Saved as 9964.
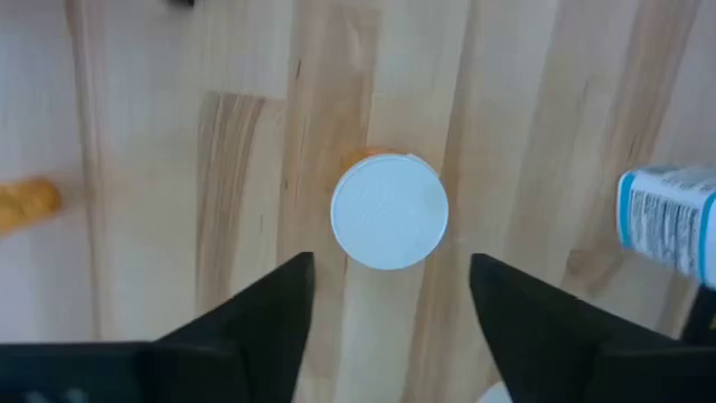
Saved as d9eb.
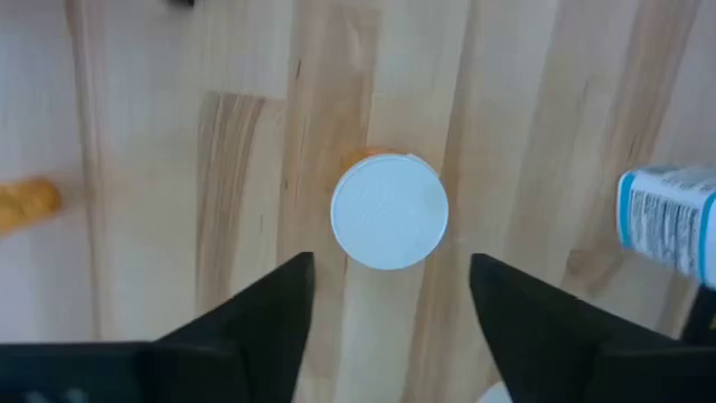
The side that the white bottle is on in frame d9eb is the right.
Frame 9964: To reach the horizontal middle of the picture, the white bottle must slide left.
